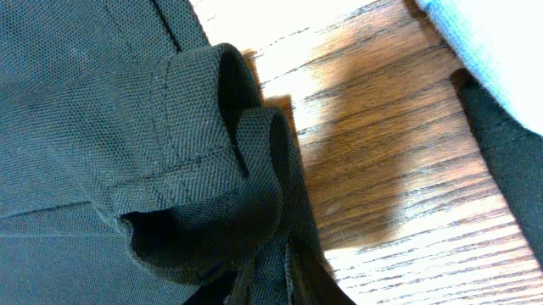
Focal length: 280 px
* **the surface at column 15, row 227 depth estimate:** 11.3cm
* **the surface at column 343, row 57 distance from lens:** 7.6cm
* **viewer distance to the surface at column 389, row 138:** 8.1cm
